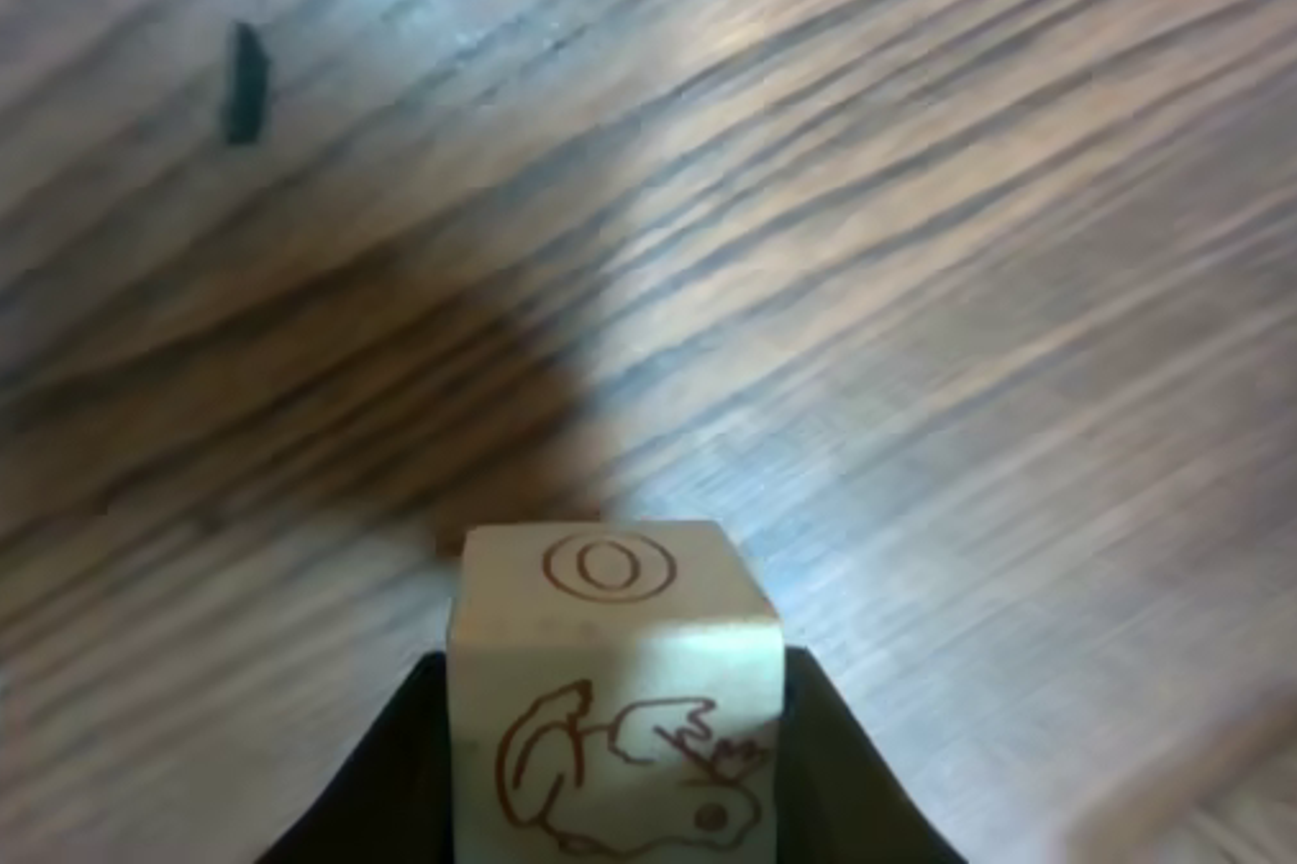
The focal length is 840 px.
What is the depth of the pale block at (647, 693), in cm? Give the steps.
True size ≈ 3.0 cm
Edge pixels: (449, 693), (783, 693)
Size in pixels = 783 − 449 = 334 px
Depth = focal length × true size / size in pixels = 840 × 3.0 / 334 = 7.5 cm
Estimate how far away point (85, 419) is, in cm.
10.3
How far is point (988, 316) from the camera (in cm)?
12.6
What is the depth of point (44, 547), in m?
0.107
